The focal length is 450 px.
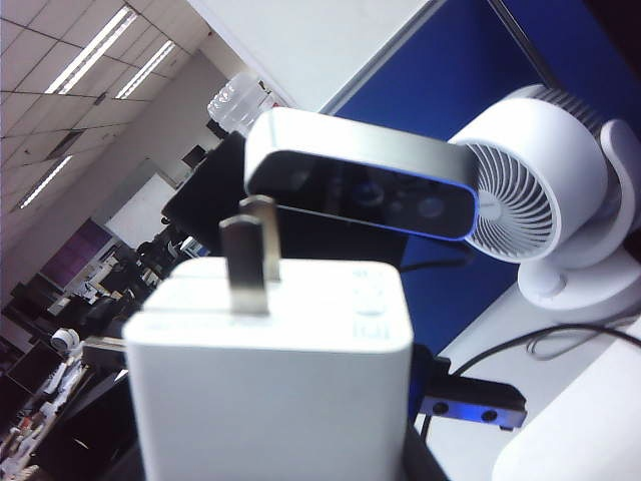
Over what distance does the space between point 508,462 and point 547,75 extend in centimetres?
54.1

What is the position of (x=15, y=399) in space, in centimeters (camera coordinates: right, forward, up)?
(-237.4, 347.6, -122.5)

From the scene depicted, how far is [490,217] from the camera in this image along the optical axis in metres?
0.566

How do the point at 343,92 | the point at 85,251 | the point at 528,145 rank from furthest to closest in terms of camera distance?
1. the point at 85,251
2. the point at 343,92
3. the point at 528,145

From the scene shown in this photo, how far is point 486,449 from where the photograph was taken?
559mm

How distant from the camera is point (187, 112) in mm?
5877

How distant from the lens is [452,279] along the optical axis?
2.394 feet

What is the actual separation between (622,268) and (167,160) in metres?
6.081

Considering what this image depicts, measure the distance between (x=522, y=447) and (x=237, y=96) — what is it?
156.3 centimetres

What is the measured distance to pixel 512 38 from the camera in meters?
0.666

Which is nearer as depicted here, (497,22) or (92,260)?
(497,22)

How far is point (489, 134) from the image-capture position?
51.6 cm

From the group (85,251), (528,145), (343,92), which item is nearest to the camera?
(528,145)

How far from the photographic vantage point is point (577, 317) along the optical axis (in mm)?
581

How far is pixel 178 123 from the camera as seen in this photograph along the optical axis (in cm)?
590.3

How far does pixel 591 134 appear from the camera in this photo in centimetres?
51.1

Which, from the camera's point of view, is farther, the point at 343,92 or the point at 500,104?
the point at 343,92

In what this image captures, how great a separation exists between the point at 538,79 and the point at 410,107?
0.678ft

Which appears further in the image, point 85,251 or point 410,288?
point 85,251

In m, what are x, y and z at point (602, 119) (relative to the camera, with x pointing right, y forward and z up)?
(0.326, 0.540, 0.141)

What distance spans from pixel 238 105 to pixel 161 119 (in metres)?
4.603

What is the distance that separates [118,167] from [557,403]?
249.15 inches

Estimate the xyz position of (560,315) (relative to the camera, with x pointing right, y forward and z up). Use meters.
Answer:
(0.307, 0.601, -0.100)
